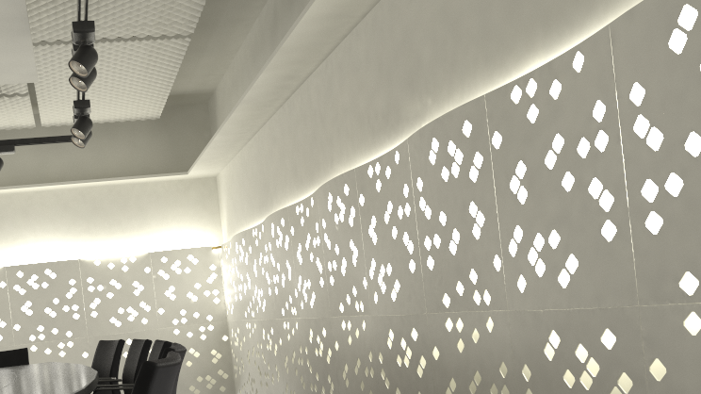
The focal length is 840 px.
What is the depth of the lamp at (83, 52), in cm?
342.8
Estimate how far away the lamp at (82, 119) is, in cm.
458.8
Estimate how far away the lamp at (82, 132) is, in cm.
480.7
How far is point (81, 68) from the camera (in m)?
3.58
